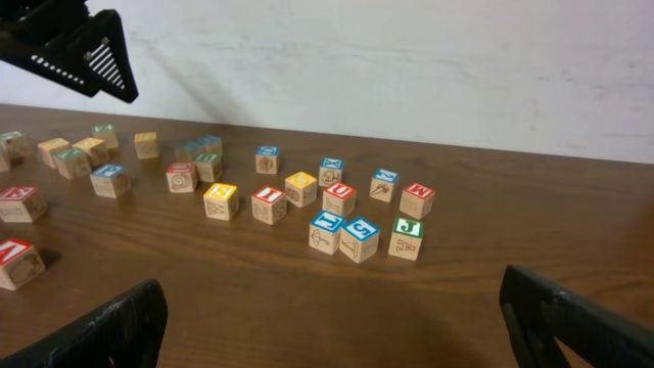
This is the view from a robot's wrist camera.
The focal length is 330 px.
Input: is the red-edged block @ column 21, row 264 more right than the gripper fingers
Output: No.
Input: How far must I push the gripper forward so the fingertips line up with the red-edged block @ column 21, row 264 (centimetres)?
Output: 16.1 centimetres.
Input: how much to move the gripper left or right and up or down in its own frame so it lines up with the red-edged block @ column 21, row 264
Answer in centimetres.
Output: 26.9 centimetres left, then 11.6 centimetres down.
